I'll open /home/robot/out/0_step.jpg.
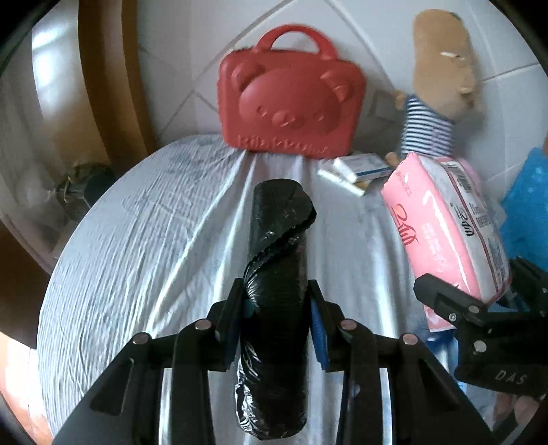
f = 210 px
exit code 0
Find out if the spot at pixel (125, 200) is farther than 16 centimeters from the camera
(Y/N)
Y
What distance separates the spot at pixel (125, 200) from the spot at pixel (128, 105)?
26.3 centimeters
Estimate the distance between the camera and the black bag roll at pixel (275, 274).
10.1 centimeters
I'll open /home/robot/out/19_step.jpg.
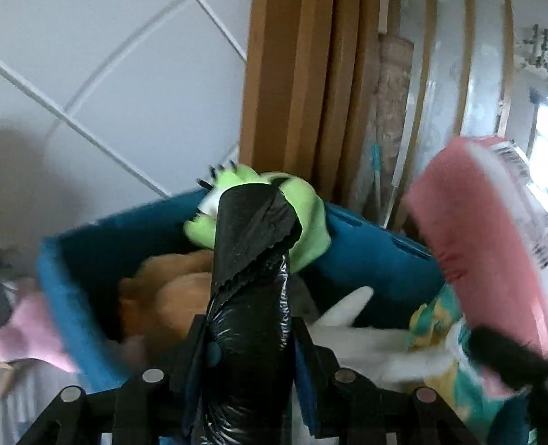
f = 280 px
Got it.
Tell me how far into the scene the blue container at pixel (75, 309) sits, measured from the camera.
18.1 centimeters
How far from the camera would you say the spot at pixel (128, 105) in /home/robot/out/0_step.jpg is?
36.7 centimeters
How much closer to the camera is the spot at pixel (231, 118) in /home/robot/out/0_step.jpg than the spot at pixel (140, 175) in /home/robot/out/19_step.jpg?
23.7 centimeters
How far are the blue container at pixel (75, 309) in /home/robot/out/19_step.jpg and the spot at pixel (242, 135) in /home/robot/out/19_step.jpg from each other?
60.6 centimeters
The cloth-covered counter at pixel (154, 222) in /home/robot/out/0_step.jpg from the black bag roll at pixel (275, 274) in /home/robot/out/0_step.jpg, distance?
29.9 centimeters
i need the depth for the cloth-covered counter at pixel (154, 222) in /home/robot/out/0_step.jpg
31.8 centimeters
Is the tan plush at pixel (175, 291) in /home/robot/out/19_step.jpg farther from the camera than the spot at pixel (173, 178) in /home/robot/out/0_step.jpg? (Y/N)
N
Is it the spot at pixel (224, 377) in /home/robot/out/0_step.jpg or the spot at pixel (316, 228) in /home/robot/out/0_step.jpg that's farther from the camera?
The spot at pixel (316, 228) in /home/robot/out/0_step.jpg
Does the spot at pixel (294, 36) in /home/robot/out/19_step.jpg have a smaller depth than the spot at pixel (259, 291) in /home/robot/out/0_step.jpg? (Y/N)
N
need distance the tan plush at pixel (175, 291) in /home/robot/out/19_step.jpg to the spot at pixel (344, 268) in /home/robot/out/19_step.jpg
29.3 centimeters
